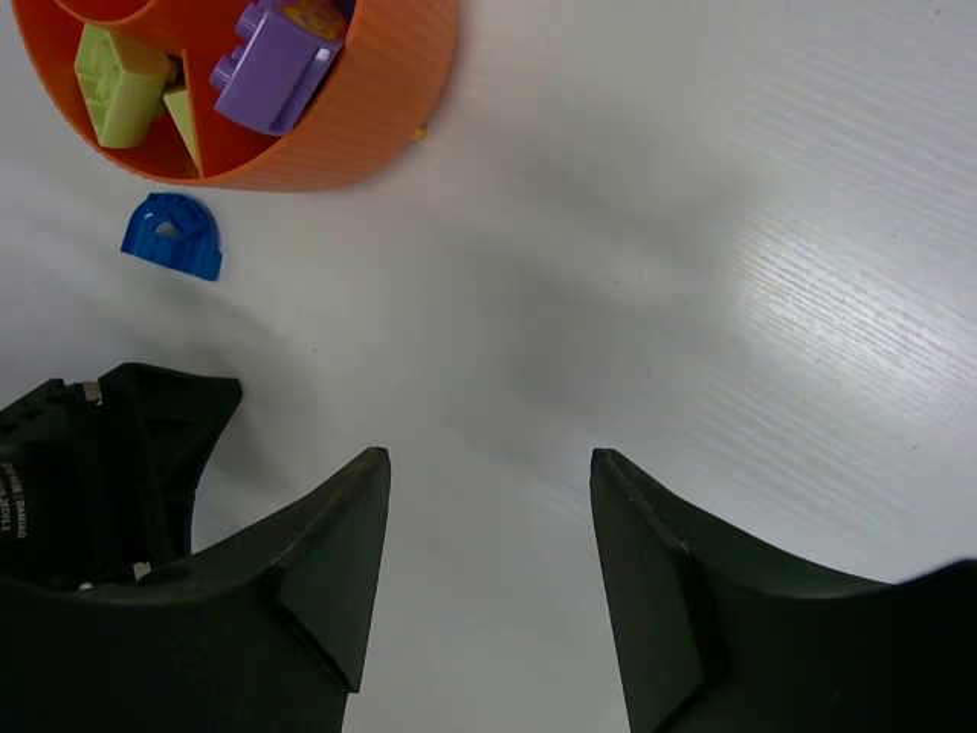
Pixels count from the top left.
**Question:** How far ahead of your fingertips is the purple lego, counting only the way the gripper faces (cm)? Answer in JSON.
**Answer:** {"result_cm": 8.8}

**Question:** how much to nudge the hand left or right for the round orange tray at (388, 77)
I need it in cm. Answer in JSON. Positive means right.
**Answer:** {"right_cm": -3.4}

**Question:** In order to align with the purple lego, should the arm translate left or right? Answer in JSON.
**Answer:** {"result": "left"}

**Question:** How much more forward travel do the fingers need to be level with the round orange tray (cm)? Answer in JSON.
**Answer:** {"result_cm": 13.0}

